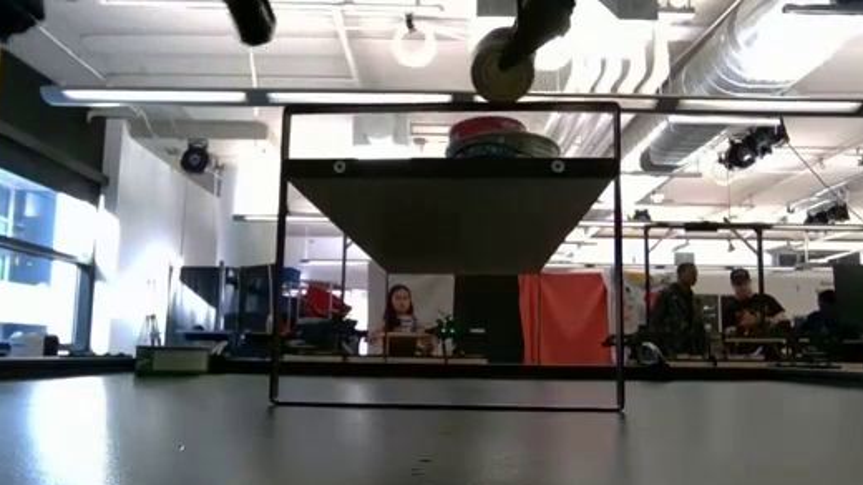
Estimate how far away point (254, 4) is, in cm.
34.7
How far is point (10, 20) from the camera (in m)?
0.356
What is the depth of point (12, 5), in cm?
35.1
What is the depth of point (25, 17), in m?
0.361
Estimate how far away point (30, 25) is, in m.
0.376
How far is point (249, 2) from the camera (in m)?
0.346
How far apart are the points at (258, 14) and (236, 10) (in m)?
0.013
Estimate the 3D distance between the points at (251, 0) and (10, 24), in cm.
16.4
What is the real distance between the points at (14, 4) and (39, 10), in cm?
3.9
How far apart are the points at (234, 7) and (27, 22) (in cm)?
15.5
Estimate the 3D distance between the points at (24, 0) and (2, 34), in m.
0.060
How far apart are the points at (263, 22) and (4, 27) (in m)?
0.173
